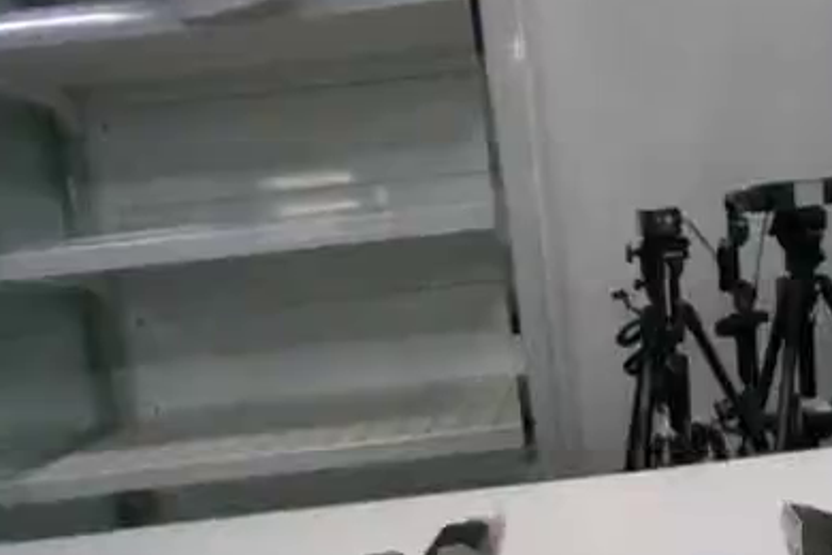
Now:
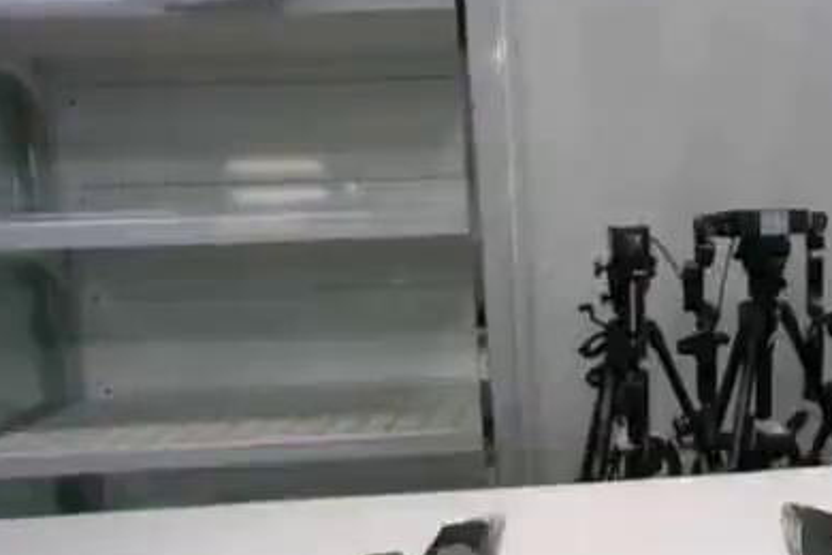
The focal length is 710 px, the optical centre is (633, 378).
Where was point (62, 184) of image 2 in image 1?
[103, 208]
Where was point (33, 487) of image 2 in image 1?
[92, 505]
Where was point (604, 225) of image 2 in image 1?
[633, 208]
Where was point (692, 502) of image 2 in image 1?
[741, 486]
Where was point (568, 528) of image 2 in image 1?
[614, 520]
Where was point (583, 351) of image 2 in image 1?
[619, 339]
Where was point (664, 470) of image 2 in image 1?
[710, 455]
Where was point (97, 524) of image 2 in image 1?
[145, 539]
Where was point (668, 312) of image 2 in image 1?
[704, 294]
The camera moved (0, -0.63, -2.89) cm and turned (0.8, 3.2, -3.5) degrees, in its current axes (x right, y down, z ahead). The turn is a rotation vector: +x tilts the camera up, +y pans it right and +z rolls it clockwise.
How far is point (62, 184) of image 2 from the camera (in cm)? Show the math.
Match in image 1: (103, 208)
Lens distortion: too large to triangulate
Depth by eye ≈ 143.8 cm
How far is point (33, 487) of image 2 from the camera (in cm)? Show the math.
Match in image 1: (92, 505)
Lens distortion: too large to triangulate
Depth by eye ≈ 139.0 cm
